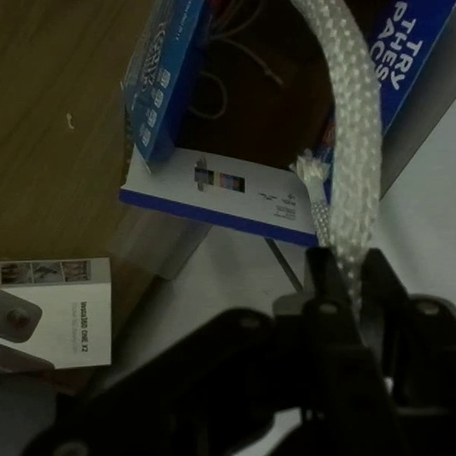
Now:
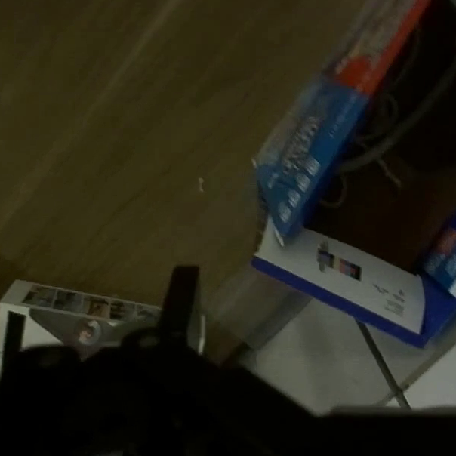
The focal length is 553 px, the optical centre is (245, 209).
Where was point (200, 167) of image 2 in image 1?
[62, 101]
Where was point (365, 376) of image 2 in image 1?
[274, 286]
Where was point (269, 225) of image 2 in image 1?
[135, 152]
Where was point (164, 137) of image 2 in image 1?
[12, 75]
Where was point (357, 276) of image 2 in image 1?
[241, 188]
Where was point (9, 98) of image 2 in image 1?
out of view
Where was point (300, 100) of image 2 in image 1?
[154, 5]
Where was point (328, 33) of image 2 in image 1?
out of view
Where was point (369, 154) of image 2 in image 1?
[246, 54]
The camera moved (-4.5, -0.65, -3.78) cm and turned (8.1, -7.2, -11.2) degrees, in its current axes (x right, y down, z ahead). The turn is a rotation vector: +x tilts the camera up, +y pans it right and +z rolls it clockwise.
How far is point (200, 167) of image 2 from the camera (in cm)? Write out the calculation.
In image 1: (62, 101)
Lens distortion: small
Without the rotation = (62, 101) rotated by (-8.1, 7.2, 11.2) degrees = (155, 157)
Disparity in x = 155 - 200 = -45 px
Pixels from centre = 155 - 245 = -90 px
Depth = (focal length · move right - pixels from centre · move ahead) / disparity = (553 · (-4.5) - (-90) · (-3.78)) / (-45) = (-2488.5 - 340.2) / (-45) = -2828.7 / (-45) = 62.9 cm
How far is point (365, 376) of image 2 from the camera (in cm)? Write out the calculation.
In image 1: (274, 286)
Lens distortion: small
Without the rotation = (274, 286) rotated by (-8.1, 7.2, 11.2) degrees = (322, 380)
Disparity in x = 322 - 365 = -43 px
Pixels from centre = 322 - 245 = 77 px
Depth = (focal length · move right - pixels from centre · move ahead) / disparity = (553 · (-4.5) - 77 · (-3.78)) / (-43) = (-2488.5 - (-291.06)) / (-43) = -2197.44 / (-43) = 51.1 cm
